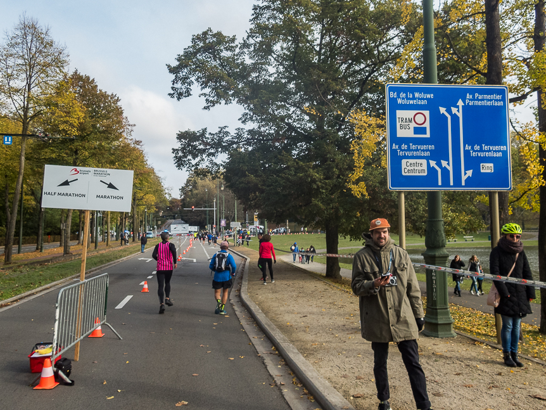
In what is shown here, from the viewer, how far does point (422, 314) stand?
13.7 feet

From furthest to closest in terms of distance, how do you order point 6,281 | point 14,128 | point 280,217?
point 14,128 → point 280,217 → point 6,281

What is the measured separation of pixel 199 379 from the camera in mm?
5640

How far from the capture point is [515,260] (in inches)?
236

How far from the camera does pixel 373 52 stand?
59.2 feet

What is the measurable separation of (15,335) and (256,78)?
13.9 m

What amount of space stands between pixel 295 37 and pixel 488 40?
10.2 m

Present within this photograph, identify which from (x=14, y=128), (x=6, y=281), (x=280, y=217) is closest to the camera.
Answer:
(x=6, y=281)

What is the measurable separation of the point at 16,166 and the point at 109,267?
11732 mm

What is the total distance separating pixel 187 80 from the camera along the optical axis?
1956 cm

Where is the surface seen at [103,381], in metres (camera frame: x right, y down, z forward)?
(-2.08, 2.17, 5.58)

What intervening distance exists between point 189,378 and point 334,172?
12.3 metres

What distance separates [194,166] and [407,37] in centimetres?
1072

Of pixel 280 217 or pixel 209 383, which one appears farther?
pixel 280 217

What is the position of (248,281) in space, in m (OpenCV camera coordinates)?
(-0.92, 2.93, 17.14)

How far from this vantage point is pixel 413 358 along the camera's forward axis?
13.0 feet

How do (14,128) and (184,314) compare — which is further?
(14,128)

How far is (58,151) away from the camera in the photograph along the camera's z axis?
2838cm

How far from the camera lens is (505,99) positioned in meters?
7.75

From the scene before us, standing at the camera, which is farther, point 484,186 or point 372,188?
point 372,188

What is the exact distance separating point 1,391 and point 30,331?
11.2ft

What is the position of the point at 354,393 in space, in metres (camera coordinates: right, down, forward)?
(0.89, 2.05, 4.83)

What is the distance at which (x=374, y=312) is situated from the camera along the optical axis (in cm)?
411
